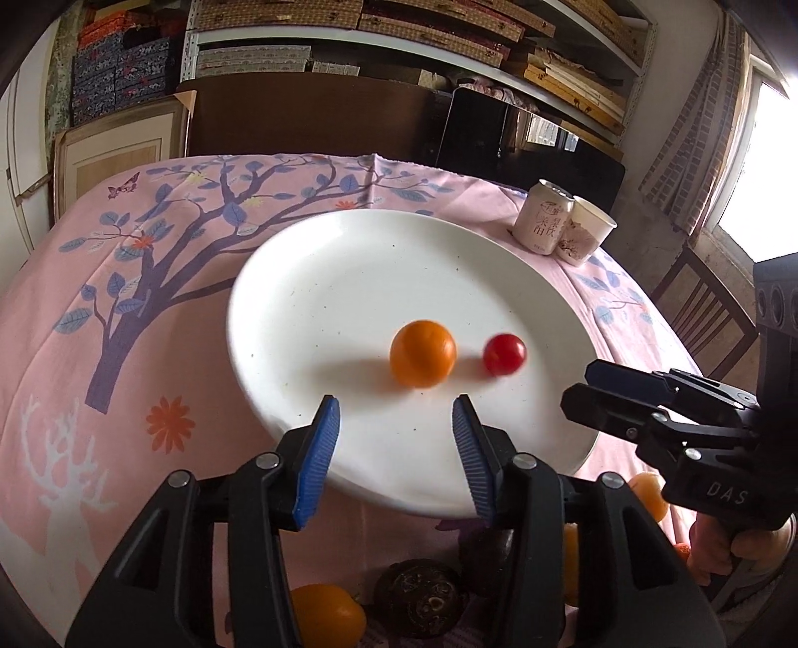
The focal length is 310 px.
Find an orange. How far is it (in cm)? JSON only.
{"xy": [422, 347], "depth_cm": 15.3}
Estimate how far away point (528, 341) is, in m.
0.233
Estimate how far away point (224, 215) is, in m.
0.271
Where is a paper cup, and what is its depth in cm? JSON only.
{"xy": [588, 228], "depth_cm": 33.0}
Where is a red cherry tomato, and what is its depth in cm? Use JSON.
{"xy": [502, 356], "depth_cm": 18.5}
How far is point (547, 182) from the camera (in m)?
0.342
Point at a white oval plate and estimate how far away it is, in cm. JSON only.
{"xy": [319, 302], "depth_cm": 20.7}
